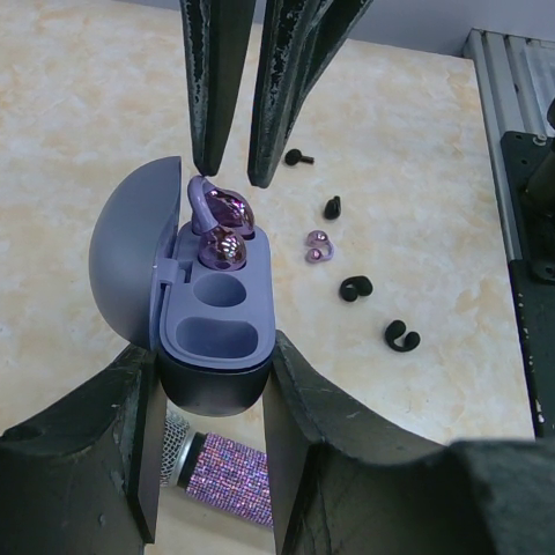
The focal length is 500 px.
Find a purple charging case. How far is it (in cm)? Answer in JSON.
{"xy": [189, 311], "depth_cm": 11.6}
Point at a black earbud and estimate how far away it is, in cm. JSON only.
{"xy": [397, 328], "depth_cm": 39.5}
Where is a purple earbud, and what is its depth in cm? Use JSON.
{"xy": [223, 243], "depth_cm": 13.0}
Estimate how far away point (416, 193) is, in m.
0.49
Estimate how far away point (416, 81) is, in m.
0.60
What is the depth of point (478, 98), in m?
0.59
